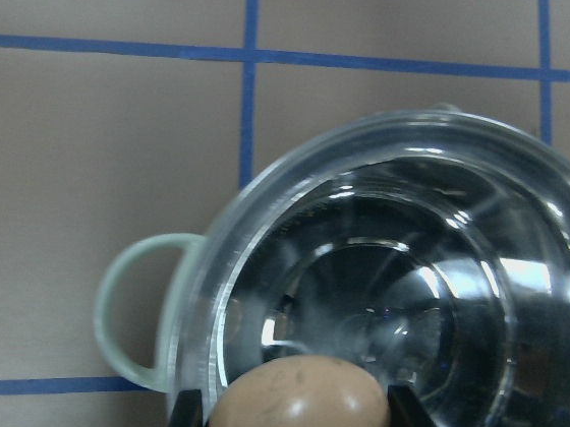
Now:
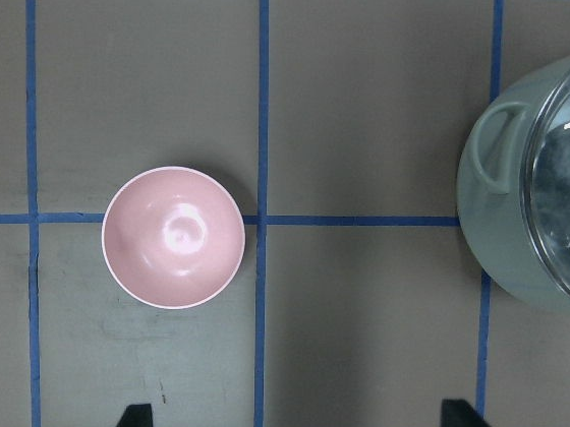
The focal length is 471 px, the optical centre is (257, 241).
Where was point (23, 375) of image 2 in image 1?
out of view
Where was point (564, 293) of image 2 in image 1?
out of view
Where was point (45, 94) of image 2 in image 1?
out of view
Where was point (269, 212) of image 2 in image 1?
out of view
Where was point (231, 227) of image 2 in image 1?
out of view
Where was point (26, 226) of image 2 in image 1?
out of view
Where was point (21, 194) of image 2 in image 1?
out of view
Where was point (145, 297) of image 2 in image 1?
out of view
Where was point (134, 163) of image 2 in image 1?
out of view
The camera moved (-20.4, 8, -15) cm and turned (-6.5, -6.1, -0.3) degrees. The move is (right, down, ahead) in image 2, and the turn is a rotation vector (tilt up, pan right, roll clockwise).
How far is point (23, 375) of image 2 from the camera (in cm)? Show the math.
In image 1: out of view, so can't triangulate
Depth by eye ≈ 50.5 cm
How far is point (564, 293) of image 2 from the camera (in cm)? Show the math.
In image 1: out of view, so can't triangulate
Depth by eye ≈ 36.7 cm
